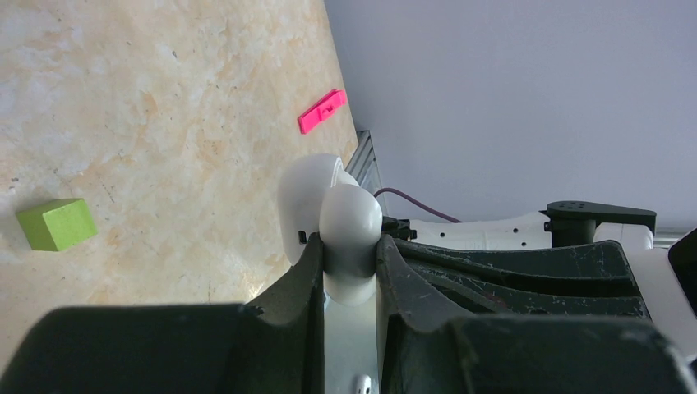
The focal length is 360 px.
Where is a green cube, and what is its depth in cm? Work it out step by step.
Position in the image: (57, 223)
Edges: (49, 202), (65, 248)
Size in pixels = sqrt((65 - 49)^2 + (248 - 202)^2) = 49 px
Actual size ≈ 3.0 cm
Depth = focal length * actual size / size in pixels = 360 * 3.0 / 49 = 22.0 cm
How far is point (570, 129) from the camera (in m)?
0.684
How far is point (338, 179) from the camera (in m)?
0.144
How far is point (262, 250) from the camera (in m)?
0.445
